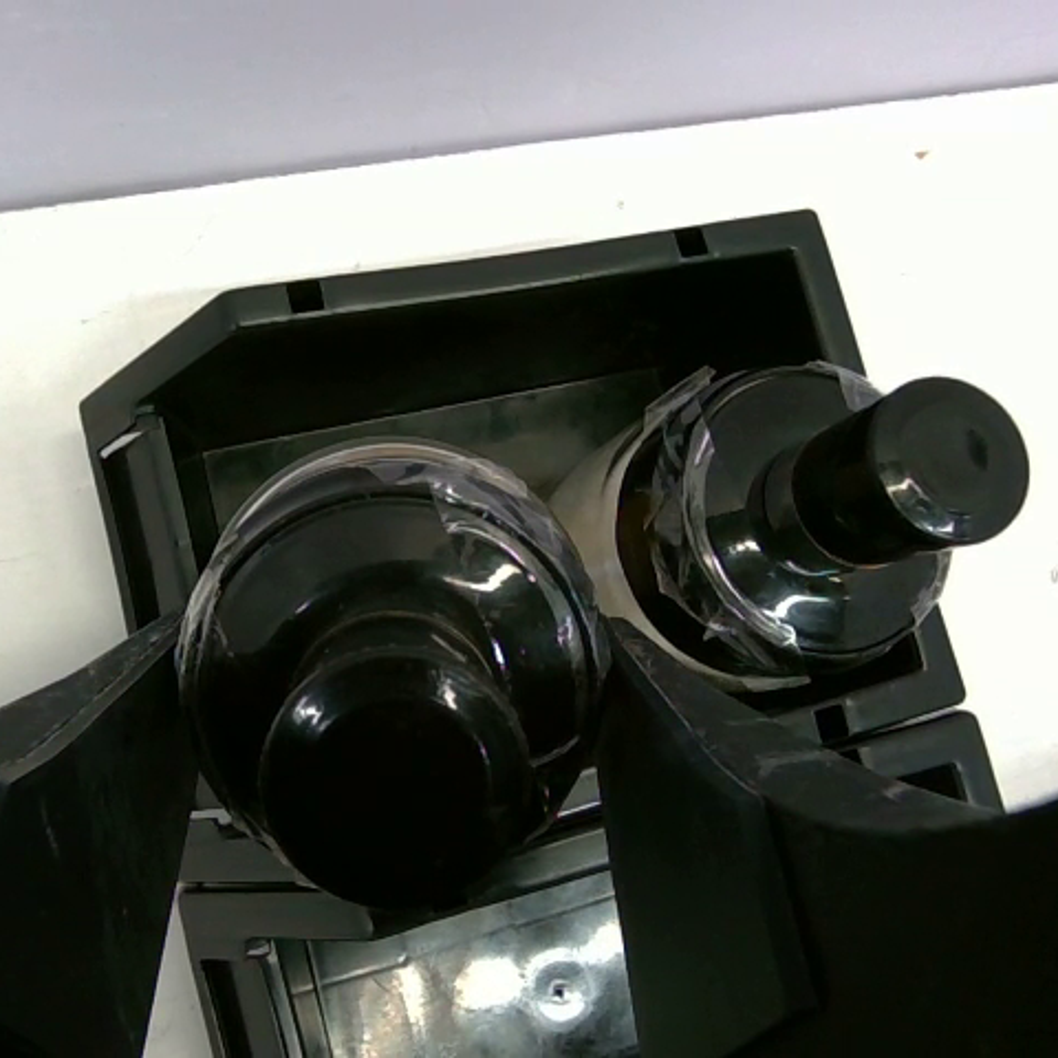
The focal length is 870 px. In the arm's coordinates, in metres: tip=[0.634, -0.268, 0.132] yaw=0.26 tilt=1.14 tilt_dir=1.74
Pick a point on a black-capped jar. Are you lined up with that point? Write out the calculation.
Black-capped jar: pixel (386, 640)
Going straight down, the gripper lands at: (399, 634)
Gap right in the picture ~ -0.010 m
Gap up in the picture ~ -0.007 m
Picture right, in the arm's axes = (cos(yaw), sin(yaw)) = (cos(0.26), sin(0.26)) = (0.966, 0.257)
Picture up, in the arm's axes = (-sin(yaw), cos(yaw)) = (-0.257, 0.966)
Move = gap right * picture right + gap up * picture up = -0.010 * (0.966, 0.257) + (-0.007) * (-0.257, 0.966) = (-0.008, -0.009) m
Target = tip + move = (0.634, -0.268) + (-0.008, -0.009) = (0.626, -0.277) m
Distance to move = sqrt((-0.008)**2 + (-0.009)**2) = 0.012 m
Lined up (within 0.02 m)? 0.012 < 0.02, so yes
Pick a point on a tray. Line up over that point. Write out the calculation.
Tray: pixel (470, 331)
Going straight down, the gripper lands at: (399, 634)
Gap right in the picture ~ 0.021 m
Gap up in the picture ~ 0.077 m
Picture right, in the arm's axes = (cos(yaw), sin(yaw)) = (cos(0.26), sin(0.26)) = (0.966, 0.257)
Picture up, in the arm's axes = (-sin(yaw), cos(yaw)) = (-0.257, 0.966)
Move = gap right * picture right + gap up * picture up = 0.021 * (0.966, 0.257) + 0.077 * (-0.257, 0.966) = (0.000, 0.080) m
Target = tip + move = (0.634, -0.268) + (0.000, 0.080) = (0.634, -0.188) m
Distance to move = sqrt(0.000**2 + 0.080**2) = 0.080 m
Lined up already (within 0.02 m)? 0.080 >= 0.02, so no
